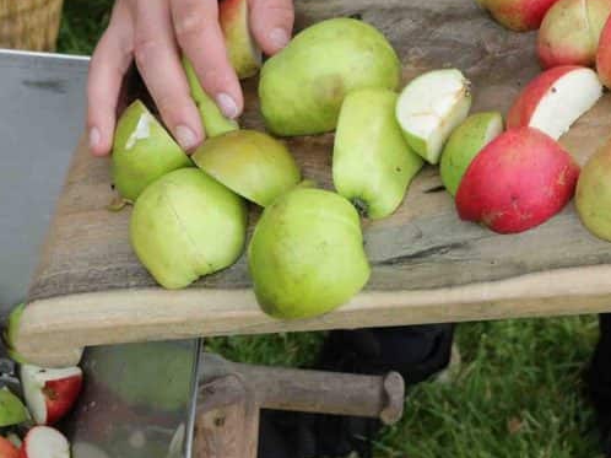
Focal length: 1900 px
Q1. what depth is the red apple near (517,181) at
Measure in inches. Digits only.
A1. 39.0

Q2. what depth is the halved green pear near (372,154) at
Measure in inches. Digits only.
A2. 40.9

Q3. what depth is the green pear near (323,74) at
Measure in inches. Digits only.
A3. 42.3

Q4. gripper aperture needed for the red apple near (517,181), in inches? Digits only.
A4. 2.6

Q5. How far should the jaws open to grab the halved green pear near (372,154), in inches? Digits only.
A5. 1.8

